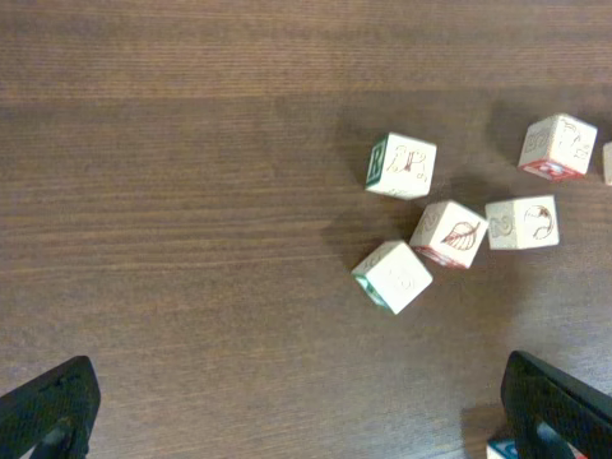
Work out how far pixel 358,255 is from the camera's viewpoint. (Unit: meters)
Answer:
0.266 m
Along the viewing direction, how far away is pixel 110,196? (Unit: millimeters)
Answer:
242 mm
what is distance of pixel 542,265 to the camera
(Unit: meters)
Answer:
0.288 m
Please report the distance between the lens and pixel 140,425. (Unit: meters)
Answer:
0.238 m
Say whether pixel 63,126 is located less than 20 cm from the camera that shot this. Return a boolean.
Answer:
false
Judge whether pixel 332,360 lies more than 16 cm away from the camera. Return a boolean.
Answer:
true
